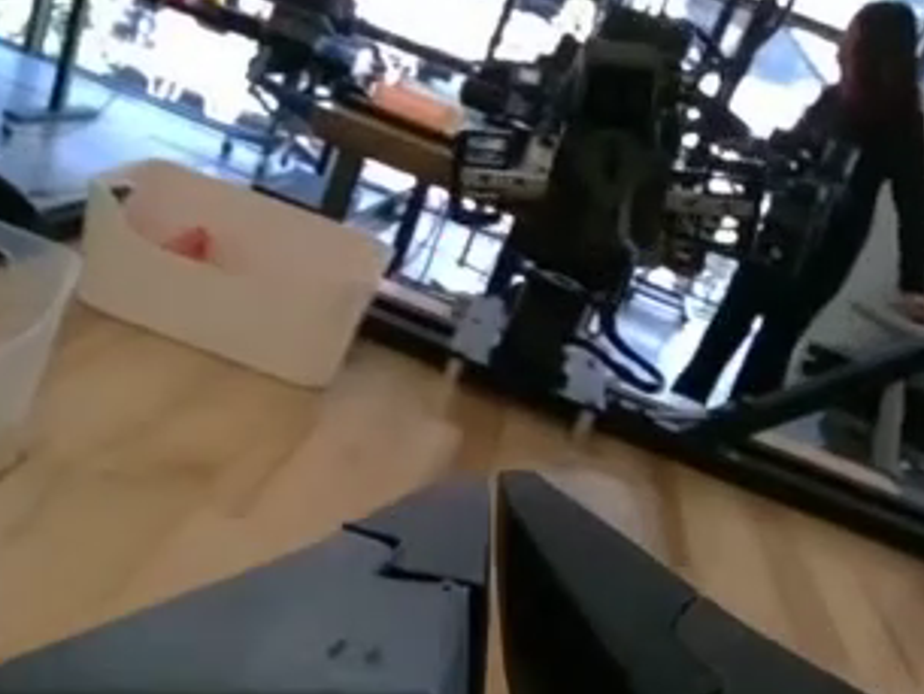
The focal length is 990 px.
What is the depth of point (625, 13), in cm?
60.9
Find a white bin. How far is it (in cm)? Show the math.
Pixel: (265, 304)
Opposite edges: (90, 218), (359, 319)
Apparent size = sqrt((359 - 90)^2 + (319 - 218)^2) = 287 px
Actual size: about 18.1 cm
Depth = focal length * actual size / apparent size = 990 * 18.1 / 287 = 62.4 cm
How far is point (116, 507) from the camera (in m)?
0.440
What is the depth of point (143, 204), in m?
0.714
